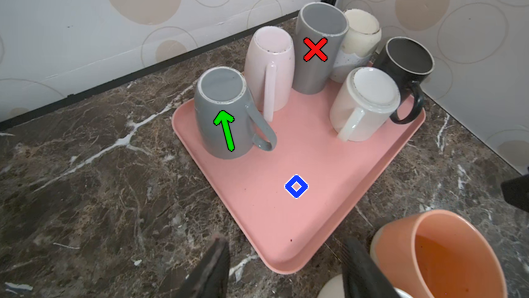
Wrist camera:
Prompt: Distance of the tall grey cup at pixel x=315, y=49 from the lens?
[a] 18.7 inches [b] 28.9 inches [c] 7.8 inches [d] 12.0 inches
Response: d

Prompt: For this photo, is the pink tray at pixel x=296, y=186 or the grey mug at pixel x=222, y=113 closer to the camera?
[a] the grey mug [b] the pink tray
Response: a

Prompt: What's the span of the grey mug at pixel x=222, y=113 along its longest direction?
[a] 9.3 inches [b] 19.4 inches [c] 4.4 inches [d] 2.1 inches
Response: c

